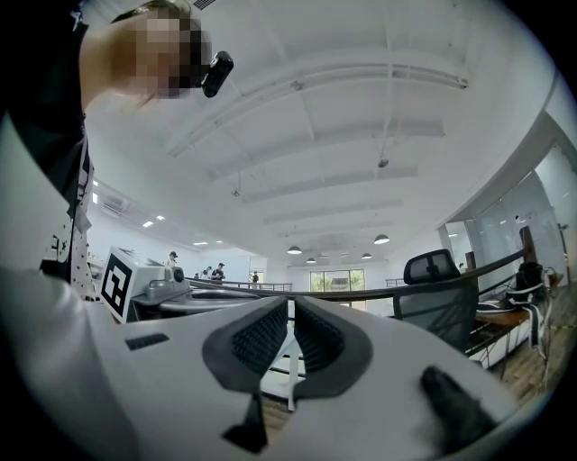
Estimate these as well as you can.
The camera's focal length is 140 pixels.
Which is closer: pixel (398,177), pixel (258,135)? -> pixel (258,135)
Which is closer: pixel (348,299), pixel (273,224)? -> pixel (348,299)
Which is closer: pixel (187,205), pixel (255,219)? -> pixel (187,205)
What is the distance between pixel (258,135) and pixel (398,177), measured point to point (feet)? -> 12.1
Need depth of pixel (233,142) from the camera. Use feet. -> 7.8
